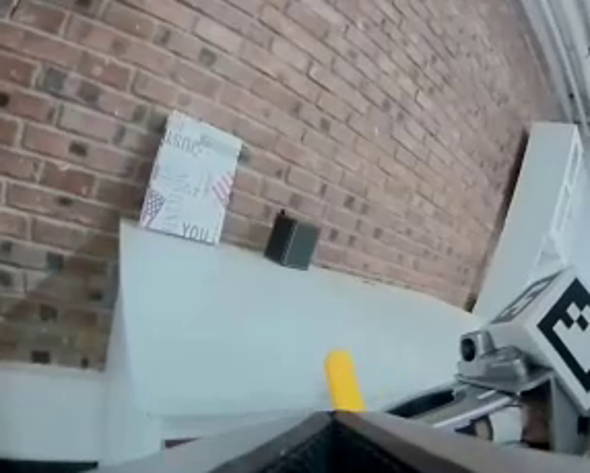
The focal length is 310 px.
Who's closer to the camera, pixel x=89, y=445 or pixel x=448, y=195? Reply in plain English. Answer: The closer one is pixel x=89, y=445.
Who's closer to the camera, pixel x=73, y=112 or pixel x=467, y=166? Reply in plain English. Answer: The closer one is pixel x=73, y=112.
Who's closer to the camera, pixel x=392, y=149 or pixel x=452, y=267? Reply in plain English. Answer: The closer one is pixel x=392, y=149.
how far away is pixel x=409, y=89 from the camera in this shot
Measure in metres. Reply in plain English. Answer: Depth: 1.032 meters.
